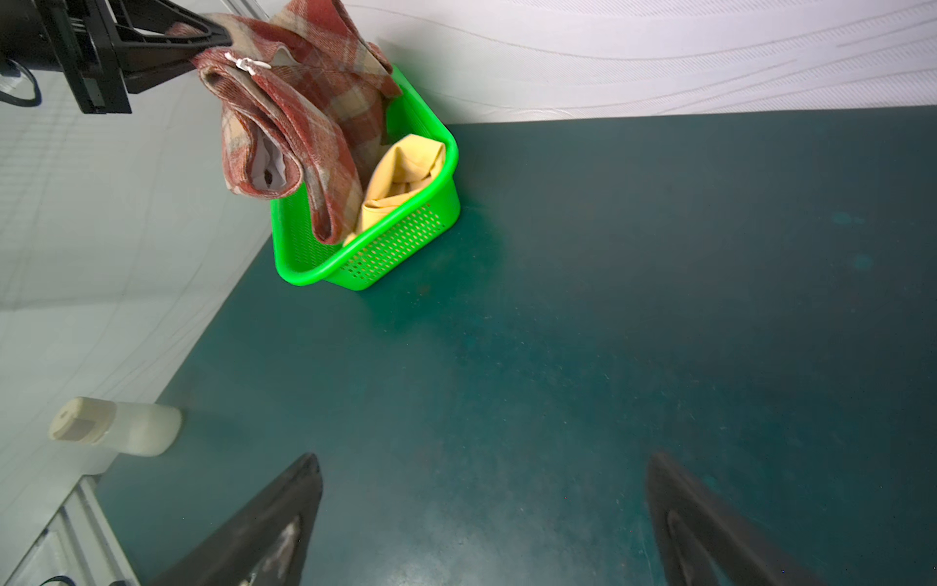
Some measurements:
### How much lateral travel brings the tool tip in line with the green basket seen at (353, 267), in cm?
Taken left-right from the claw, the green basket seen at (353, 267) is located 15.4 cm left.

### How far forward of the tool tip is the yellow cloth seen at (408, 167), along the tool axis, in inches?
The approach depth from the fingertips to the yellow cloth seen at (408, 167) is about 14.5 in.

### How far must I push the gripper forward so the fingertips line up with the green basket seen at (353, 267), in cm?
For the fingertips to be even with the green basket seen at (353, 267), the arm must advance 32.3 cm.

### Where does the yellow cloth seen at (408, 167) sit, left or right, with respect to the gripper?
From the hand's current position, the yellow cloth seen at (408, 167) is to the left.

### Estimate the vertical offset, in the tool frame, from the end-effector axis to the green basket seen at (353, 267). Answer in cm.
The gripper's vertical error to the green basket seen at (353, 267), expressed in its own frame, is 8.2 cm down.

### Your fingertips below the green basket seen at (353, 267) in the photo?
Yes.

